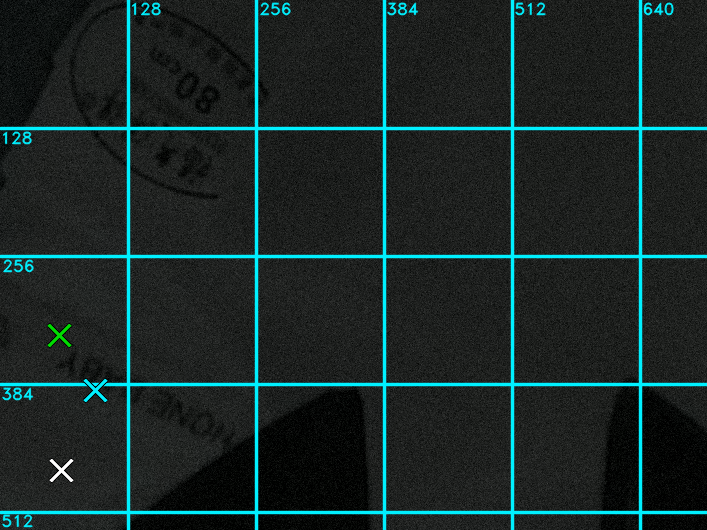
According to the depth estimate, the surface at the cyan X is 0.180m from the camera.
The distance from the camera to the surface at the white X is 0.184m.
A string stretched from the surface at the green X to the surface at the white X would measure 0.023m.
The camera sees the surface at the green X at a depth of 0.180m.
